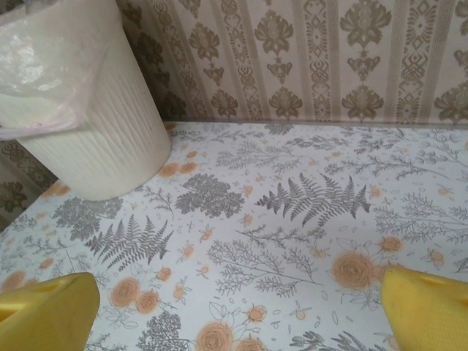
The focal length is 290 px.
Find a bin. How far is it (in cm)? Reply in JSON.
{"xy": [95, 139], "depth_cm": 44.8}
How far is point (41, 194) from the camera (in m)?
0.608
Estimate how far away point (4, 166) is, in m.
0.598
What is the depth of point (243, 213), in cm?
42.2
